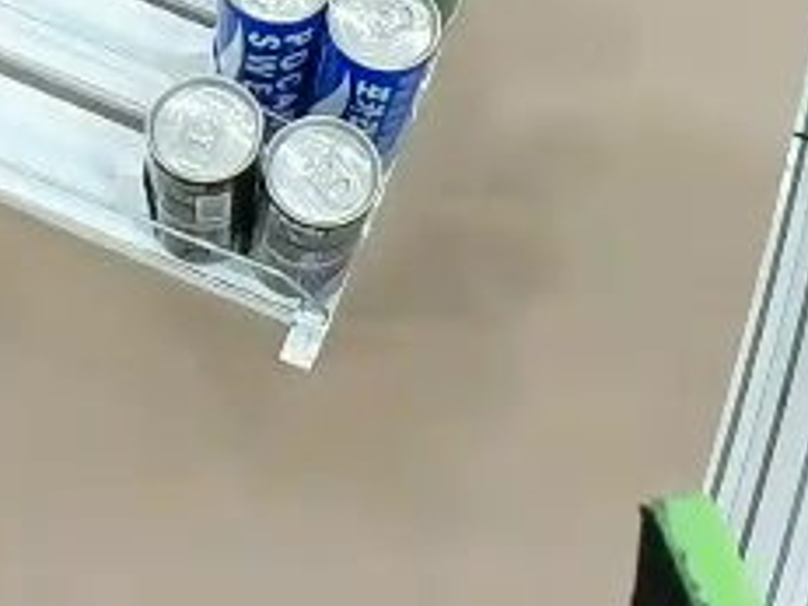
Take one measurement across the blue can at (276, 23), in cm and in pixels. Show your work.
Physical size ~ 4.7 cm
Edge pixels: (220, 11), (323, 33)
Size in pixels = sqrt((323 - 220)**2 + (33 - 11)**2) = 105 px
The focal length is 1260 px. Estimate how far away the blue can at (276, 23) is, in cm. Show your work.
Depth = focal length * physical size / size in pixels = 1260 * 4.7 / 105 = 56.4 cm
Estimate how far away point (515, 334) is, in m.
0.657
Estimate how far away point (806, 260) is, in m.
0.842
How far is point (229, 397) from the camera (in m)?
0.627
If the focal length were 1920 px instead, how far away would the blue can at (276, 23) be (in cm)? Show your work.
Depth = focal length * physical size / size in pixels = 1920 * 4.7 / 105 = 85.9 cm
